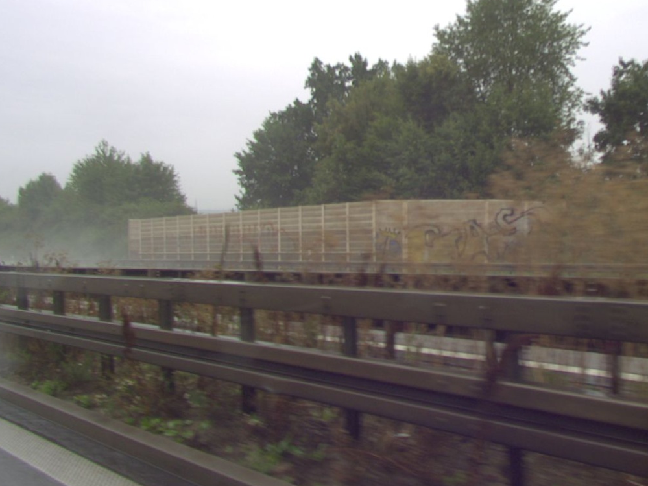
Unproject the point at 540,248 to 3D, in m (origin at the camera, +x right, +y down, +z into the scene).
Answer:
(9.86, 0.26, 28.49)

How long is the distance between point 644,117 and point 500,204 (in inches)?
310

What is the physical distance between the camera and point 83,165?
82430mm

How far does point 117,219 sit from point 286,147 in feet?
71.2

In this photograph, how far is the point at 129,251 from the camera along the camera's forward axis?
178 feet

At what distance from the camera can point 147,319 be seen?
10.7 m

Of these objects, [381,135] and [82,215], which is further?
[82,215]

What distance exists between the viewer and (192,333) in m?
10.3

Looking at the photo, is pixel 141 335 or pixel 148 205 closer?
pixel 141 335

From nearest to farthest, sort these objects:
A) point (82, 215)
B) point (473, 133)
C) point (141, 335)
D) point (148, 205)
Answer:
1. point (141, 335)
2. point (473, 133)
3. point (148, 205)
4. point (82, 215)

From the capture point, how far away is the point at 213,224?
146ft

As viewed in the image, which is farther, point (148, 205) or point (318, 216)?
point (148, 205)

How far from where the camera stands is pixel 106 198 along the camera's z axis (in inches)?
3160

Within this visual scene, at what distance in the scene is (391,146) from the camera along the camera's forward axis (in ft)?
119

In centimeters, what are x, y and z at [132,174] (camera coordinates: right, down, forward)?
(-2164, -770, 7878)

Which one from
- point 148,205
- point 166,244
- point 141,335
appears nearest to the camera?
point 141,335

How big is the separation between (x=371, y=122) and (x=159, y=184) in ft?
140

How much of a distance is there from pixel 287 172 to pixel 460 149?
97.0 feet

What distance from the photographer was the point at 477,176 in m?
32.0

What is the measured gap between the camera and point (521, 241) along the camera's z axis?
1221 inches

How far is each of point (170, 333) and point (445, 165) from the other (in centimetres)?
2609

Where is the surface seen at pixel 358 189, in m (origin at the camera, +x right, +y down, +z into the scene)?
(2.04, -2.98, 36.91)

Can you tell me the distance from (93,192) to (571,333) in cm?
8378
